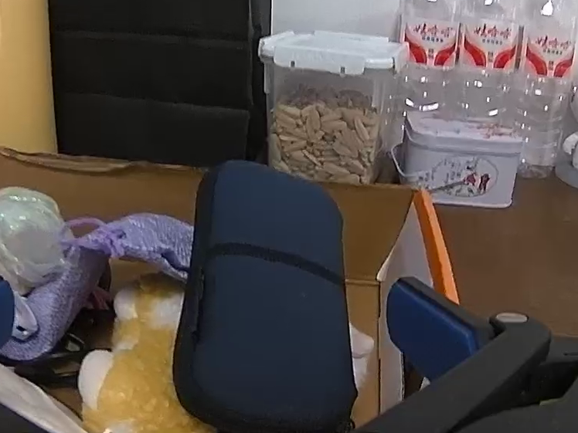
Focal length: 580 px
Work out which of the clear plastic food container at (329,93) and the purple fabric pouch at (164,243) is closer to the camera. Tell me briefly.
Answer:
The purple fabric pouch, I think.
